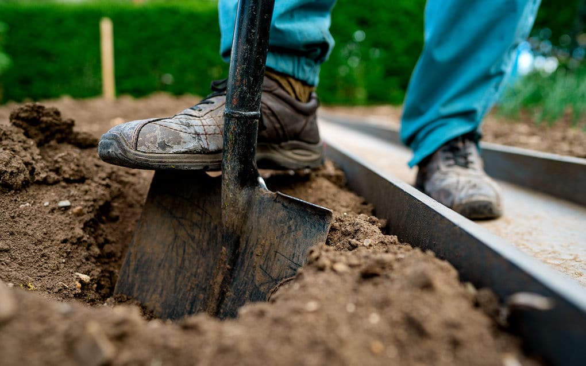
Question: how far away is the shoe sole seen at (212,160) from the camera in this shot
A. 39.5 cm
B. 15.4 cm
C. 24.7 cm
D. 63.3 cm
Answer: D

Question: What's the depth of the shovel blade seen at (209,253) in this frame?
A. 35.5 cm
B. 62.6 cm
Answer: B

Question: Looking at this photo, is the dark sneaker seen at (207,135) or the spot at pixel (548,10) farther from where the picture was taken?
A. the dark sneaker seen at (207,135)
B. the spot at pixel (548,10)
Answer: B

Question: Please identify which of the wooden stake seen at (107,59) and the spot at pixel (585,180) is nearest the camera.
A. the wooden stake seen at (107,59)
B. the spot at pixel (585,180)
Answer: B

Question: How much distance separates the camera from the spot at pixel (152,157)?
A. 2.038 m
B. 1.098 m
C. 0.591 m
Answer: C

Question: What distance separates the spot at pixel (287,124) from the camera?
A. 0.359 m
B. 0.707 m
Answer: B

